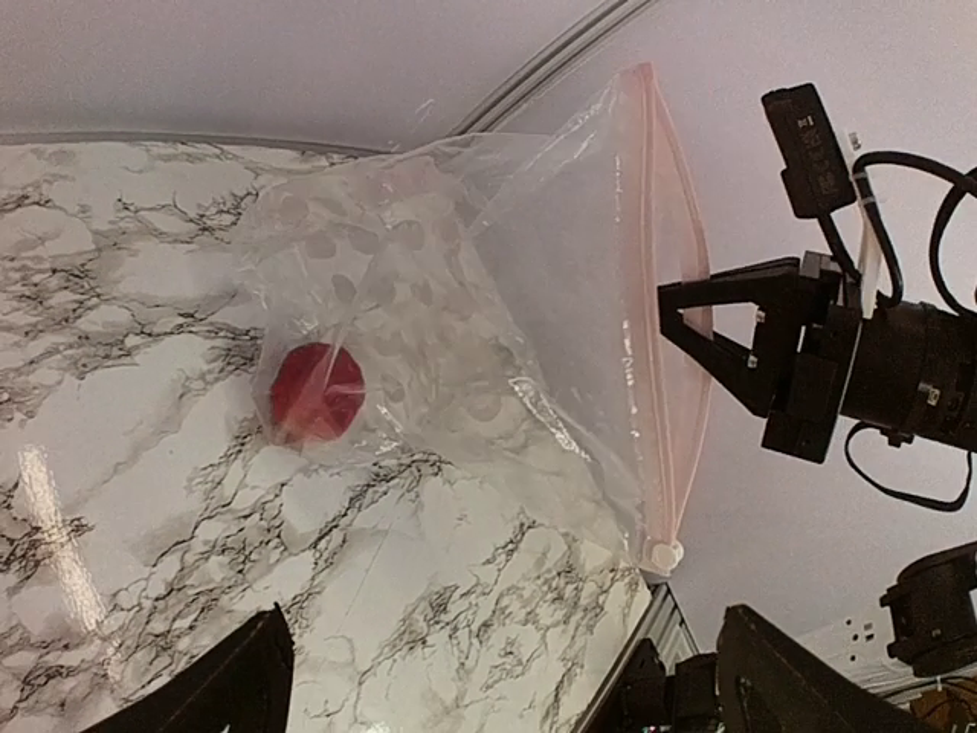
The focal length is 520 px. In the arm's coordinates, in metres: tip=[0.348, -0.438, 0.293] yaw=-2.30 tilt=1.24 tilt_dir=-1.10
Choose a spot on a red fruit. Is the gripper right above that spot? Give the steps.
Red fruit: pixel (316, 403)
Spot straight below the gripper: (180, 651)
Gap right in the picture ≈ 0.045 m
Gap up in the picture ≈ 0.187 m
Picture right, in the arm's axes = (cos(yaw), sin(yaw)) = (cos(-2.30), sin(-2.30)) = (-0.666, -0.746)
Picture up, in the arm's axes = (-sin(yaw), cos(yaw)) = (0.746, -0.666)
Move = gap right · picture right + gap up · picture up = 0.045 · (-0.666, -0.746) + 0.187 · (0.746, -0.666) = (0.110, -0.158) m
Goal = tip + move = (0.348, -0.438) + (0.110, -0.158) = (0.458, -0.596) m
Distance to move = √(0.110² + (-0.158)²) = 0.193 m
Lined up (within 0.02 m)? 0.193 ≥ 0.02, so no
